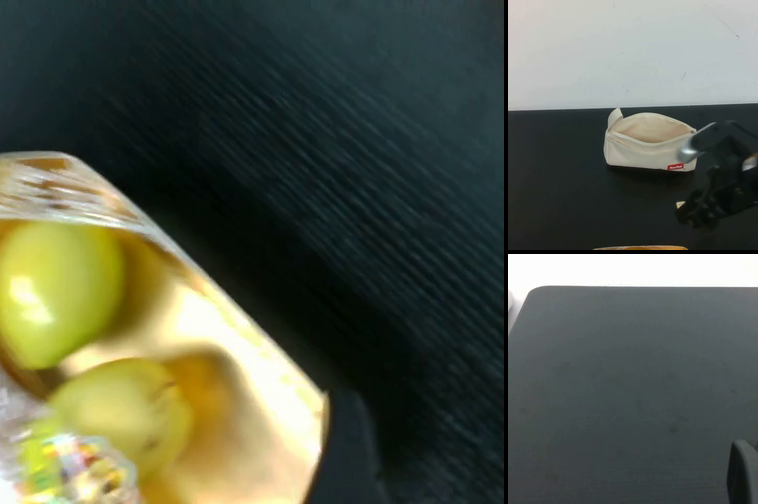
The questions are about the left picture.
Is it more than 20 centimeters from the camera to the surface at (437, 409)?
Yep
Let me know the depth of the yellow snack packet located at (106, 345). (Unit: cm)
Approx. 27.9 centimeters
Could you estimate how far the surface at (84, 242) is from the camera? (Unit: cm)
Approx. 24.9 centimeters
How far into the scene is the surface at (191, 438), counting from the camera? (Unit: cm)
Approx. 26.2 centimeters
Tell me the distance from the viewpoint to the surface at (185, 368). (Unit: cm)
Approx. 26.8 centimeters
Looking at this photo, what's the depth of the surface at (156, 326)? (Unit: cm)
Approx. 27.5 centimeters
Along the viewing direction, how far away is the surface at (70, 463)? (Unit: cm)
Approx. 21.8 centimeters
